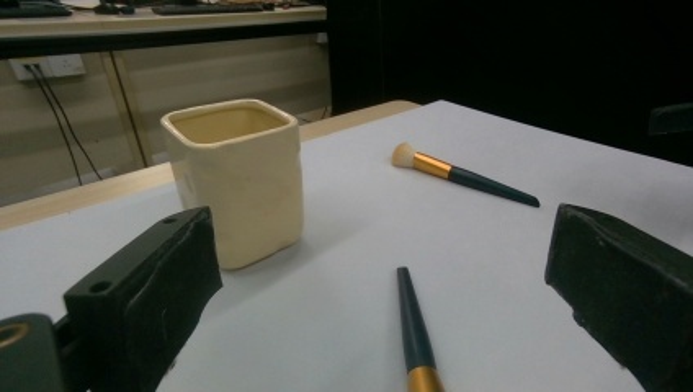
1. What's the camera depth reading for the cup near column 241, row 185? Roughly is fine. Spell it out.
twenty-four centimetres
2. If I'm looking through this camera, how far away is pixel column 98, row 146? Roughly is fine. Spell it out.
one hundred twenty-seven centimetres
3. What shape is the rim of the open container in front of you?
Square with rounded corners
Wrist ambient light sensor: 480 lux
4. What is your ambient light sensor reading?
480 lux
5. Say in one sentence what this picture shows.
Two gripper fingers are open over a white table that holds a cream cup and two brushes with dark green handles.
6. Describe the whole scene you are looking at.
A cream-coloured cup stands on a white tabletop, with two dark-handled brushes with gold ferrules lying nearby. Dark gripper fingers come in from the left and right edges. Behind the table there is a pale wall with a socket and cables, a desk edge, and a large black area.
